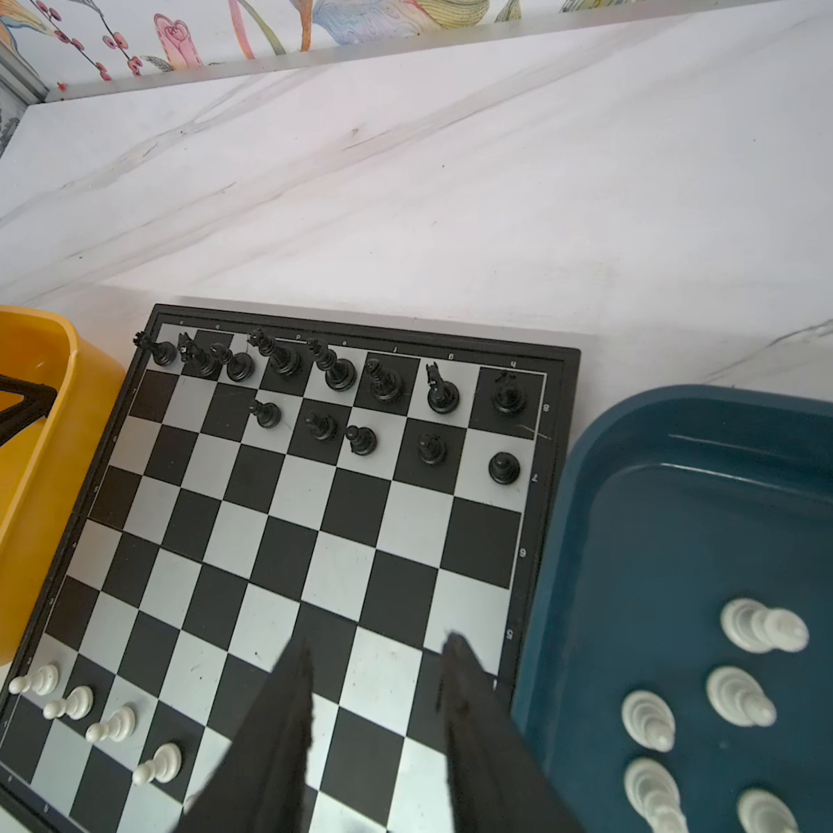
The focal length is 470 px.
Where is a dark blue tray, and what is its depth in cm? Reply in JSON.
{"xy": [804, 469], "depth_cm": 20.4}
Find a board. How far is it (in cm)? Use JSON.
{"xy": [299, 540], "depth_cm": 27.0}
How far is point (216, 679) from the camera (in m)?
0.26
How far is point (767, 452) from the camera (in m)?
0.20
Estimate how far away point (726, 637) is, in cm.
20.6
